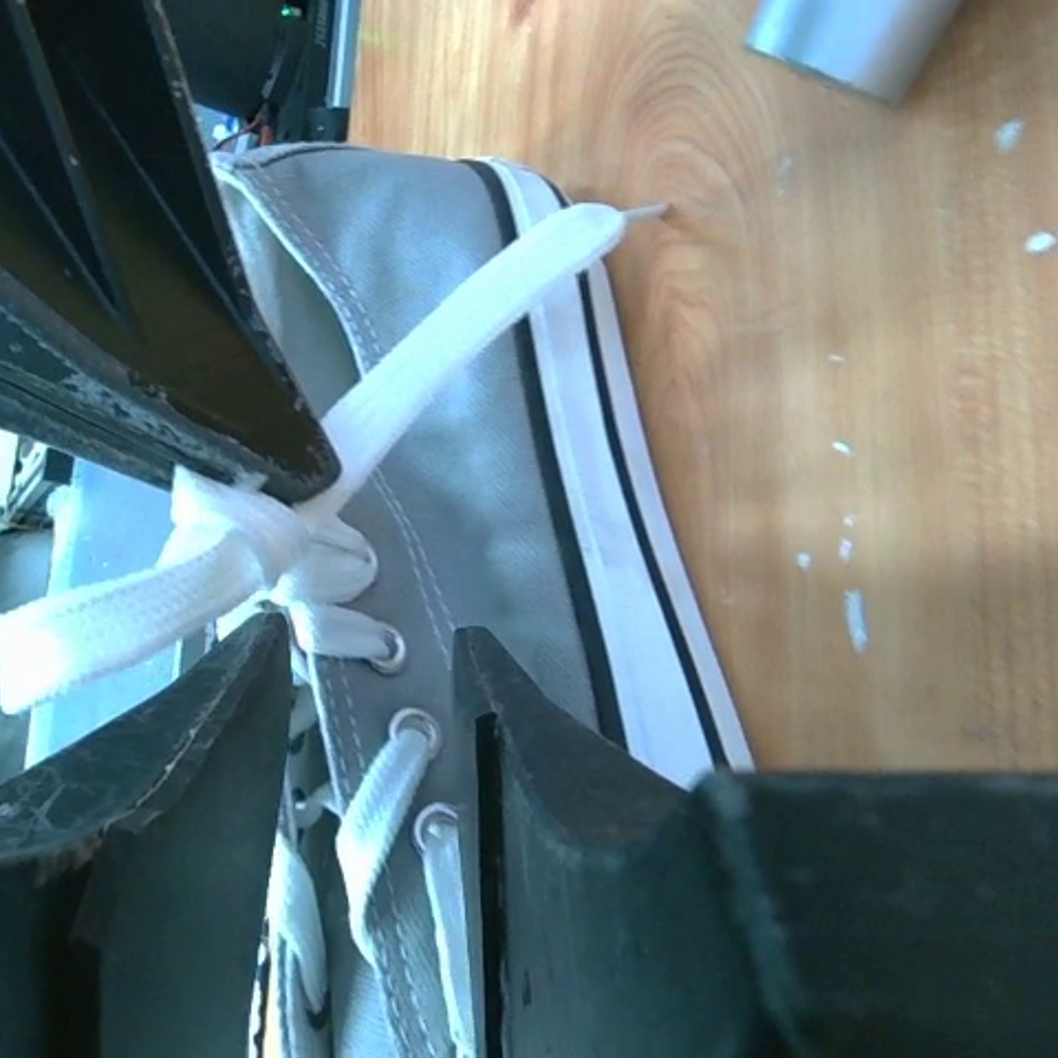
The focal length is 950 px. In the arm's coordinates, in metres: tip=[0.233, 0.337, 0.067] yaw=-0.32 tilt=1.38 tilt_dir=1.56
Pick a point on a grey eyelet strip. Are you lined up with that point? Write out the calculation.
Grey eyelet strip: at (417, 739)
Going straight down, the gripper lands at: (629, 671)
Gap right in the image ≈ -0.004 m
Gap up in the image ≈ -0.015 m
Image right, in the arm's axes = (cos(yaw), sin(yaw)) = (cos(-0.32), sin(-0.32)) = (0.949, -0.315)
Image up, in the arm's axes = (-sin(yaw), cos(yaw)) = (0.315, 0.949)
Move = gap right * image right + gap up * image up = -0.004 * (0.949, -0.315) + (-0.015) * (0.315, 0.949) = (-0.009, -0.013) m
Goal = tip + move = (0.233, 0.337) + (-0.009, -0.013) = (0.224, 0.324) m
Length of the move = sqrt((-0.009)^2 + (-0.013)^2) = 0.016 m
Lined up (within 0.02 m)? 0.016 < 0.02, so yes
